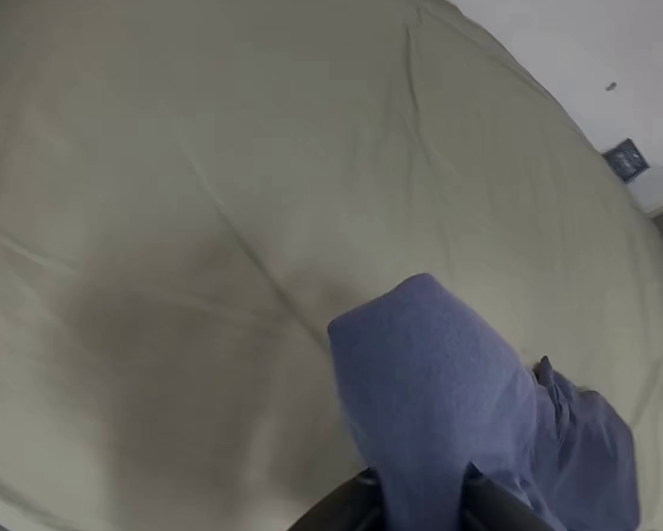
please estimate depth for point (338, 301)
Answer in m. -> 0.229 meters.
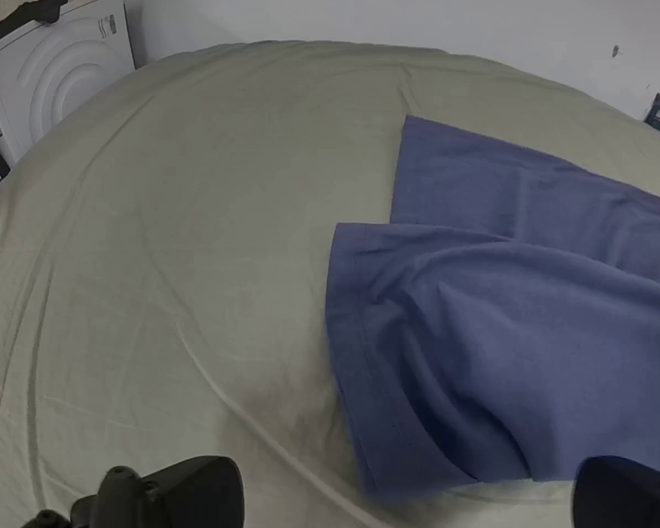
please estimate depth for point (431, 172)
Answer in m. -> 0.268 meters.
